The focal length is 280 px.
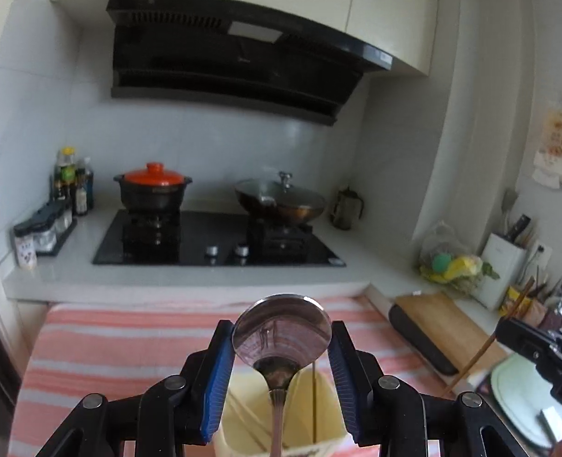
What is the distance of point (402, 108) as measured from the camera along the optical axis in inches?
39.53

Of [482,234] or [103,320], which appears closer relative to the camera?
[103,320]

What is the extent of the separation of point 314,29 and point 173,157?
70.3 centimetres

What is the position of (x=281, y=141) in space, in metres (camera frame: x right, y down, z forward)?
(0.000, -0.373, 1.178)

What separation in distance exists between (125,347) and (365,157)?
1167 mm

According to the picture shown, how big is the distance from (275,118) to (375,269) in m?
0.720

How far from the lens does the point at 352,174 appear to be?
1.309 meters

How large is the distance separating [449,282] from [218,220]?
34.49 inches

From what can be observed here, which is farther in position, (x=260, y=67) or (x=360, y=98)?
(x=360, y=98)

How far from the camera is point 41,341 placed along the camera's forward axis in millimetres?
391

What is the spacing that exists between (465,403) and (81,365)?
56.9cm

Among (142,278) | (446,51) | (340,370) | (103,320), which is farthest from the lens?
(446,51)

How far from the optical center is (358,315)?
0.741 m

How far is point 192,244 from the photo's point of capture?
82.1 centimetres

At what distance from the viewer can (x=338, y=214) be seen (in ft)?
4.206

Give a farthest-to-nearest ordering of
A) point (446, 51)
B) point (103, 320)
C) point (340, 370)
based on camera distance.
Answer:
1. point (446, 51)
2. point (103, 320)
3. point (340, 370)

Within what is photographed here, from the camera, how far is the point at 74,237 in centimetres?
70.9

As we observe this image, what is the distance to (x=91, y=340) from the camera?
450 millimetres

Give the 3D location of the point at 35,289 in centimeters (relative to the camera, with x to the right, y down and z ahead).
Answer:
(-58.6, 12.8, 47.9)

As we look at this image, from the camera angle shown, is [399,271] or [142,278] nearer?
[142,278]

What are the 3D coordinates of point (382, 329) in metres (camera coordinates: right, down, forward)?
(0.274, 0.266, 0.692)

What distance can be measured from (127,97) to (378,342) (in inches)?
46.17

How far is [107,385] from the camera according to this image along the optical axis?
36.7 centimetres
